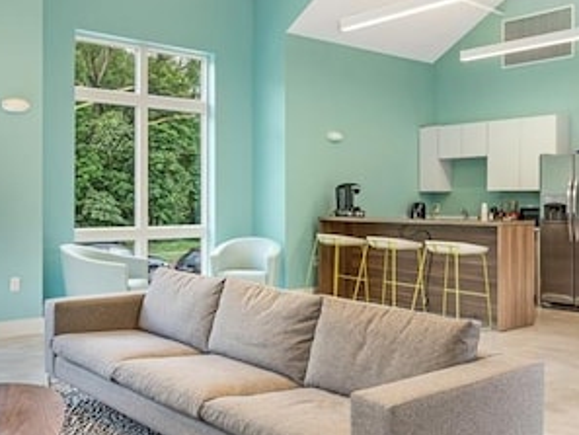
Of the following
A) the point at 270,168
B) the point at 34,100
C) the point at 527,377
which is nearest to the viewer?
the point at 527,377

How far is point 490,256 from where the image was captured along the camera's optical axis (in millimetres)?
6127

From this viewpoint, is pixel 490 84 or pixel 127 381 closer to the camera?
pixel 127 381

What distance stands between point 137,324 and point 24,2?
10.2ft

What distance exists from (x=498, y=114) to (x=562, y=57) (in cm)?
102

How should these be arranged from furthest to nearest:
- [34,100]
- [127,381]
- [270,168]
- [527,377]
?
[270,168]
[34,100]
[127,381]
[527,377]

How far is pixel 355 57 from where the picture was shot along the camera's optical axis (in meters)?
7.84

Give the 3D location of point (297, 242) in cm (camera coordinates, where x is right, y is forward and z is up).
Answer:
(7, 732, -27)

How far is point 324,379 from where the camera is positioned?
114 inches

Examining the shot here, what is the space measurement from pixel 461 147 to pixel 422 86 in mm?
1052

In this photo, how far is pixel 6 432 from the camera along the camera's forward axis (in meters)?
2.42

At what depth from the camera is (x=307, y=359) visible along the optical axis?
10.1 ft

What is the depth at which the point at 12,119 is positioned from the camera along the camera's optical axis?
210 inches

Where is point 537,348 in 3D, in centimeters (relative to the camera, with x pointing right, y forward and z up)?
(196, 533, -102)

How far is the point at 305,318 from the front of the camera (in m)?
3.14

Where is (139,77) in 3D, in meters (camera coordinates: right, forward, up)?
(-1.58, 6.56, 1.48)

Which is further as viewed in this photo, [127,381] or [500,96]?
[500,96]

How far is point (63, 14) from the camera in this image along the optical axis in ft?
19.3

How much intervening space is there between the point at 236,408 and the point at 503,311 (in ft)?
13.2

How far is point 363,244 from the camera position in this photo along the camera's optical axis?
22.0ft

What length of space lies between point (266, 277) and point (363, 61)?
331 centimetres

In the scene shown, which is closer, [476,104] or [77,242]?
[77,242]

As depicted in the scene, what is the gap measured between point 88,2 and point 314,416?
4.99m
